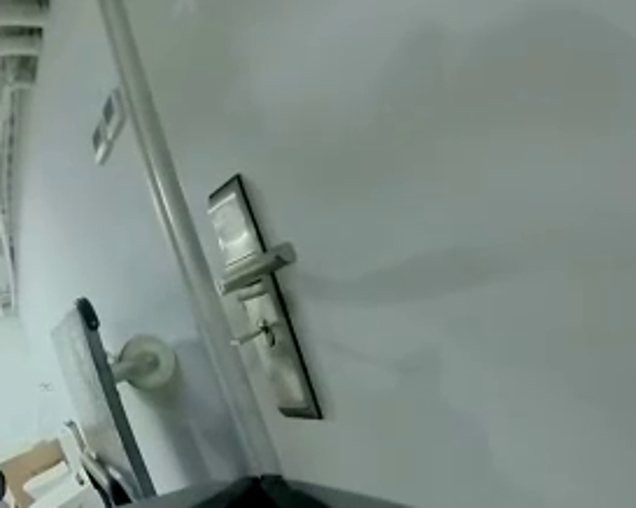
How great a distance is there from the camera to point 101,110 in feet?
2.340

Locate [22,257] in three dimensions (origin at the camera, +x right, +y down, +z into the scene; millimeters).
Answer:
(-2381, -36, 2277)

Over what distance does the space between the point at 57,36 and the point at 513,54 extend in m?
1.303

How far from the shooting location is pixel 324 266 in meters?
0.380

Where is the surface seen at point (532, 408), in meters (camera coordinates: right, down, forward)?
(0.186, 0.125, 0.265)

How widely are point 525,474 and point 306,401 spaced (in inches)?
10.28

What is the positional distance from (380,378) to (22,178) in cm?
224.8

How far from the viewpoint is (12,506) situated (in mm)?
1768

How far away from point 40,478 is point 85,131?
2789 millimetres

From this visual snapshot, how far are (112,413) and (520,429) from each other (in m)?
0.640

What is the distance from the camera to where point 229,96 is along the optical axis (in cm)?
41.9

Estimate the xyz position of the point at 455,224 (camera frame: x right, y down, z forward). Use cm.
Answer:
(11.4, -2.5, 28.9)

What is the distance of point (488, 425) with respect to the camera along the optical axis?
0.291 metres

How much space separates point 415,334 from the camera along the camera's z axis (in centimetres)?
32.7

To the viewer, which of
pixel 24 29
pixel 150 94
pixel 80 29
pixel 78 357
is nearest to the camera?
pixel 150 94

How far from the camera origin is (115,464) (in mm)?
634

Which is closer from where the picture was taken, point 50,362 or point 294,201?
point 294,201

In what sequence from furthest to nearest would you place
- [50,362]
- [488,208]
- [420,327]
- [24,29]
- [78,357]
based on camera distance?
[50,362]
[24,29]
[78,357]
[420,327]
[488,208]

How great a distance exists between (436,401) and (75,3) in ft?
3.983

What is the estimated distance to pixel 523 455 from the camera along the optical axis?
27.2 centimetres

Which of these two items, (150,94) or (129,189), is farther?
(129,189)

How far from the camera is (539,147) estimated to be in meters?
0.241

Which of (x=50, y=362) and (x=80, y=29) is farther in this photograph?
(x=50, y=362)
